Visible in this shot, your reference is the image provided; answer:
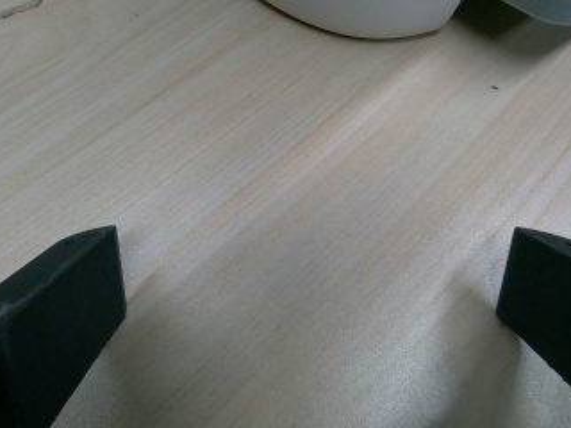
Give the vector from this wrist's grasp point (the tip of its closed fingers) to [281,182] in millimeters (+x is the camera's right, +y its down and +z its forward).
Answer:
(-9, -16, 1)

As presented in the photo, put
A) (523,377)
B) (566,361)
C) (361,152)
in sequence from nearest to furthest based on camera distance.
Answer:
1. (566,361)
2. (523,377)
3. (361,152)

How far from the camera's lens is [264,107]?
0.126 meters

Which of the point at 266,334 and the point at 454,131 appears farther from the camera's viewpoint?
the point at 454,131

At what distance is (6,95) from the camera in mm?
126

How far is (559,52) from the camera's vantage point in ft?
0.463

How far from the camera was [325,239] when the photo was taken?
0.106 meters

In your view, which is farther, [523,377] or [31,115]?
[31,115]

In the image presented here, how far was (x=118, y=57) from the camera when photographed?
0.135 metres

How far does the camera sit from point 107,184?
112 millimetres

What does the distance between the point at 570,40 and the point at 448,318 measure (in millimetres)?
120

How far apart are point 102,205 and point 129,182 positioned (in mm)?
10

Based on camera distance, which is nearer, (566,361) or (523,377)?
(566,361)

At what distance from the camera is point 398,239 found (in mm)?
106

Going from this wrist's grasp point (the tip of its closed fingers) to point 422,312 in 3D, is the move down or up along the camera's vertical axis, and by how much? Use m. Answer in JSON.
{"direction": "down", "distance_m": 0.018}

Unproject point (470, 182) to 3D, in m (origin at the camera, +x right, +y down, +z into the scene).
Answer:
(0.054, -0.009, 0.115)

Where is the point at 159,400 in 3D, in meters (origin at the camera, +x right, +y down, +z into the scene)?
(-0.029, 0.043, 0.087)

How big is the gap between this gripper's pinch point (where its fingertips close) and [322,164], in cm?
2.2

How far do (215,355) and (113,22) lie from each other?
12.8cm

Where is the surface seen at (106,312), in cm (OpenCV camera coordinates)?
(-3.5, 1.9, 7.4)

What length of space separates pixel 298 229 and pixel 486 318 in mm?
52

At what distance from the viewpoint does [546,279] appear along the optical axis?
7.3 cm

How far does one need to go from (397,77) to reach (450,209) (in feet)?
0.170

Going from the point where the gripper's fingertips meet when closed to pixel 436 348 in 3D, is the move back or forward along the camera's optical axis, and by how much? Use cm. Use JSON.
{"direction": "back", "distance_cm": 1.9}

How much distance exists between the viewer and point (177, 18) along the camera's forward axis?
14.5 cm

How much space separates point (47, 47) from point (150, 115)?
53 mm

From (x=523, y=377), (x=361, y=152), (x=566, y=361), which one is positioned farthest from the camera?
(x=361, y=152)
